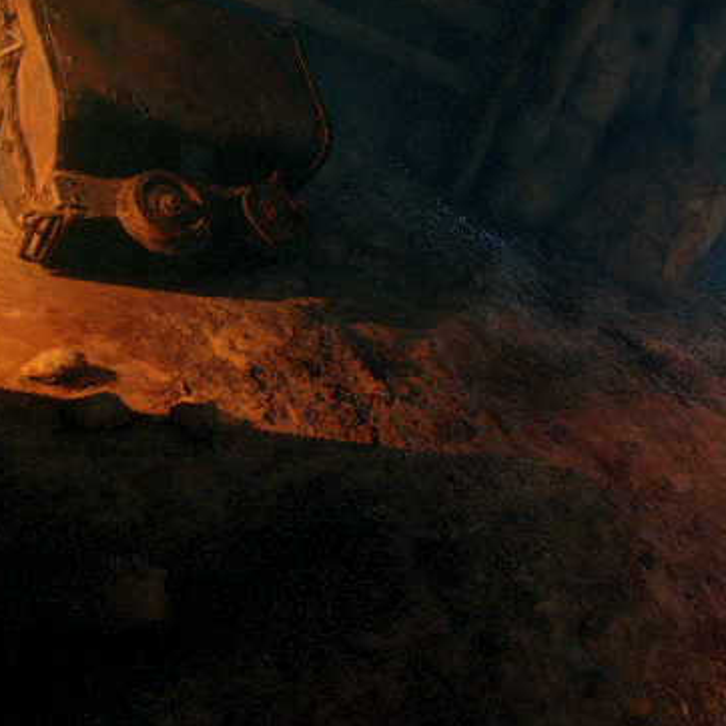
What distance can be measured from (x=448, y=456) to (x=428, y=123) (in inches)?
193

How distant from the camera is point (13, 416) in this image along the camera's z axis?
2.61 m

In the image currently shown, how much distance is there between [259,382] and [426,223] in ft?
10.2

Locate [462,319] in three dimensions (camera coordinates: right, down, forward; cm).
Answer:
(72, -30, 446)

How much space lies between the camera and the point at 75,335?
3102mm

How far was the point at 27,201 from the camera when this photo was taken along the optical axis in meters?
3.20

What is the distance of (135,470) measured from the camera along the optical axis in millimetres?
2594

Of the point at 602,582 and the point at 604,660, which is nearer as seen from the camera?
the point at 604,660

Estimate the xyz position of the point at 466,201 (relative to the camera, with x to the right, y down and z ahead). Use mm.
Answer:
(1155, -1738, 6957)

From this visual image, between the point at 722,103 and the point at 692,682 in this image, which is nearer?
the point at 692,682

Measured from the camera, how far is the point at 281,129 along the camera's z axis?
3658 mm

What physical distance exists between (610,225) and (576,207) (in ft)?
1.53

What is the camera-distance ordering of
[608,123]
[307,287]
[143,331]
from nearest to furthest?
[143,331] < [307,287] < [608,123]

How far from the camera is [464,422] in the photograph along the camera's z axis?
3.55 meters

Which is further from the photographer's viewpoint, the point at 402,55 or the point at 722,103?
the point at 722,103

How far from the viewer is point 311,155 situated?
387 centimetres

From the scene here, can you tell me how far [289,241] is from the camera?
3.49 m

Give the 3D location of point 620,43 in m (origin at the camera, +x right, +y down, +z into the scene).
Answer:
(3.02, -3.70, 7.32)

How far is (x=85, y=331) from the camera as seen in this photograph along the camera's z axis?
3151 millimetres

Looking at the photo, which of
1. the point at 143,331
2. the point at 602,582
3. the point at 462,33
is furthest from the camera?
the point at 462,33

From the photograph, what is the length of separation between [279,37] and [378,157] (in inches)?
121

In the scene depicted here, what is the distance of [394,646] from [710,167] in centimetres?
718

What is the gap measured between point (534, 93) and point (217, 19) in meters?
3.47
